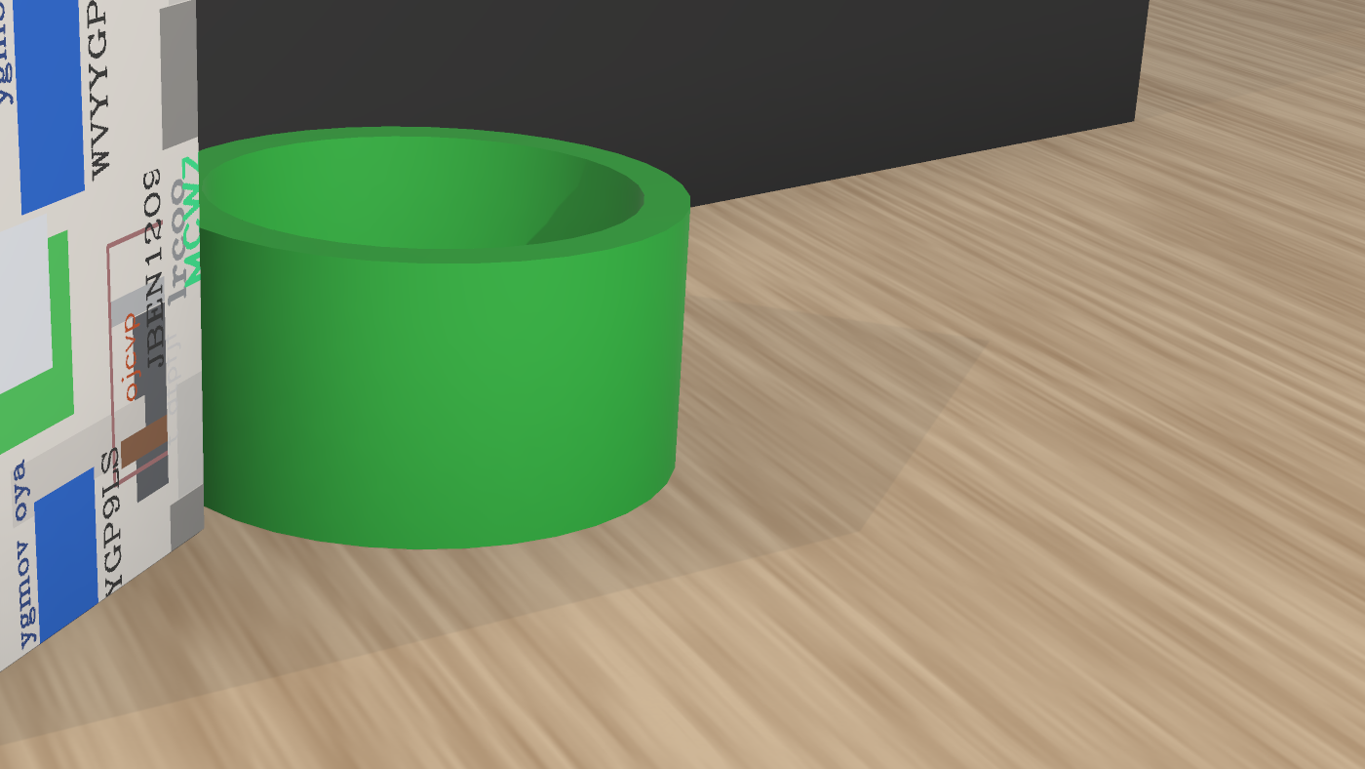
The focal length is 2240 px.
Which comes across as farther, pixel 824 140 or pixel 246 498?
pixel 824 140

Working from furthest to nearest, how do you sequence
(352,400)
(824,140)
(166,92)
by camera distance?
1. (824,140)
2. (352,400)
3. (166,92)

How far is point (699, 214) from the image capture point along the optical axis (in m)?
0.568

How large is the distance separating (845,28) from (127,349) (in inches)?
12.05

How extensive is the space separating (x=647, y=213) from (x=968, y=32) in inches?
10.82

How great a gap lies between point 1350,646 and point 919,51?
30.6 cm

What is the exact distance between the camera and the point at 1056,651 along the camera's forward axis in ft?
1.114

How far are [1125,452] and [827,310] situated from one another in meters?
0.095

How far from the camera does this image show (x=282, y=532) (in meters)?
0.365

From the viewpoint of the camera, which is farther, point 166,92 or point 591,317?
point 591,317

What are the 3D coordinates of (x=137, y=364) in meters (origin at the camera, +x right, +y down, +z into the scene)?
(-0.081, -0.003, 0.335)

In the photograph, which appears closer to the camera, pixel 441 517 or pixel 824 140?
pixel 441 517

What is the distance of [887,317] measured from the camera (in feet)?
1.621

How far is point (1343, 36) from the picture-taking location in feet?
2.861

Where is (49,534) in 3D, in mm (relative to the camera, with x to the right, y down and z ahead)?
(-90, 21, 319)

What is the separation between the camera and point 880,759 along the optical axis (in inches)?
11.99

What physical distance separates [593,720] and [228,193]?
0.139 meters

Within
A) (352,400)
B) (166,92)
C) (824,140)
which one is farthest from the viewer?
(824,140)

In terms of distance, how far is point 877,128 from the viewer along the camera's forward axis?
616 millimetres

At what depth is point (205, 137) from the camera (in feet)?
1.529

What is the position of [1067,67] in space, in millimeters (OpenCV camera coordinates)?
(115, -94, 670)

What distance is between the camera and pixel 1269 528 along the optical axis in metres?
0.391

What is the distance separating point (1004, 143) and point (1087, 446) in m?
0.249
